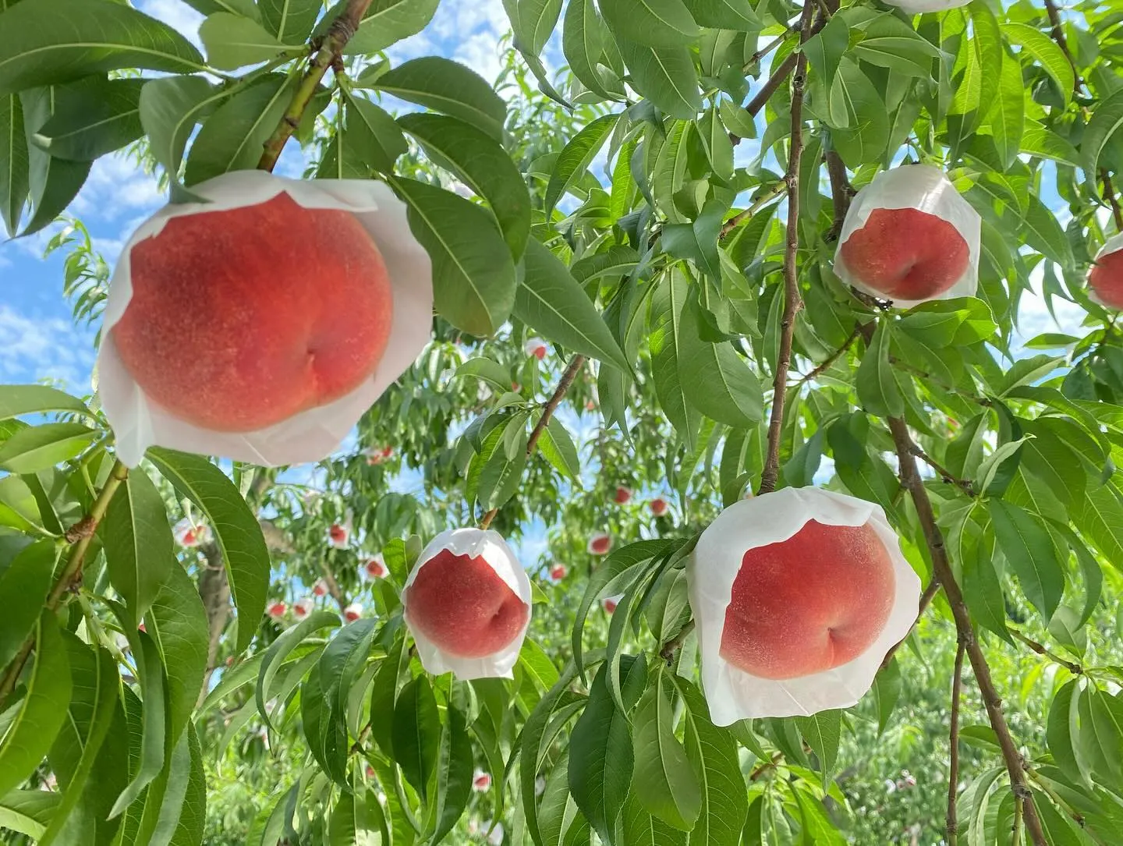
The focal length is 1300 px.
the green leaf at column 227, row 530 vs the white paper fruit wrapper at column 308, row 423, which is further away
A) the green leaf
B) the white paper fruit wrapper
A
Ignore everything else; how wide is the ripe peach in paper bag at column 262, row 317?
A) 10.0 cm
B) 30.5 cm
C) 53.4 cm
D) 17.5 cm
A
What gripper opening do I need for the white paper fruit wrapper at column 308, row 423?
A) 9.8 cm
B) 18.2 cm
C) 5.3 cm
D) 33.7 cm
A
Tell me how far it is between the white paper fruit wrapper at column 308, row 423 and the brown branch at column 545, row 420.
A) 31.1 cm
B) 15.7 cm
A
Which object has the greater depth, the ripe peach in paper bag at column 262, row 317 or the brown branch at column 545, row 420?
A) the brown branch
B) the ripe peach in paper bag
A
